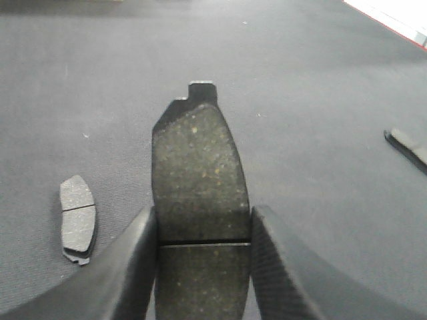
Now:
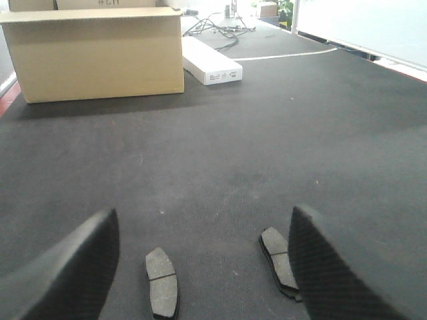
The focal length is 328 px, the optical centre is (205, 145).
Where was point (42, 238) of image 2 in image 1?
out of view
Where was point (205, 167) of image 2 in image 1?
[142, 90]
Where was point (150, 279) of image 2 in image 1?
[64, 210]
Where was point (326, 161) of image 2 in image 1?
[271, 93]
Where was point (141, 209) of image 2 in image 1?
[61, 130]
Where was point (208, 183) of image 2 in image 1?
[143, 107]
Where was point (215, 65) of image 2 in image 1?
out of view
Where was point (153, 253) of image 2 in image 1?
[70, 181]
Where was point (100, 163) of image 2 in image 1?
[14, 73]
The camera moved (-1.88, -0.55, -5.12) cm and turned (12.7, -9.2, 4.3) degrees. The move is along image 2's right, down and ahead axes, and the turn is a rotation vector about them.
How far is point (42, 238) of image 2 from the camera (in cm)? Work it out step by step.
Same point in image 1: out of view, so can't triangulate
Depth ≈ 48.0 cm
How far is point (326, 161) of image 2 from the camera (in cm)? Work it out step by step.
Same point in image 1: (271, 93)
Lens distortion: small
Without the rotation = (271, 93) rotated by (-12.7, 9.2, -4.3) degrees = (326, 159)
Disparity in y = 159 − 161 = -2 px, too small to triangulate
Depth ≈ 64.9 cm
